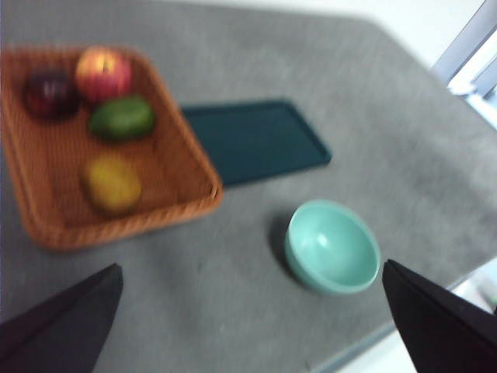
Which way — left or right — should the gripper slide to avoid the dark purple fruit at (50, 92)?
right
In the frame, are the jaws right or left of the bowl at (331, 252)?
left
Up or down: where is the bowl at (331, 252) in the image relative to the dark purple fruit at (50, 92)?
down
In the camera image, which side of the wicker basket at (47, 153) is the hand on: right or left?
right
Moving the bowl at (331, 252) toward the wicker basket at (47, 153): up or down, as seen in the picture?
up
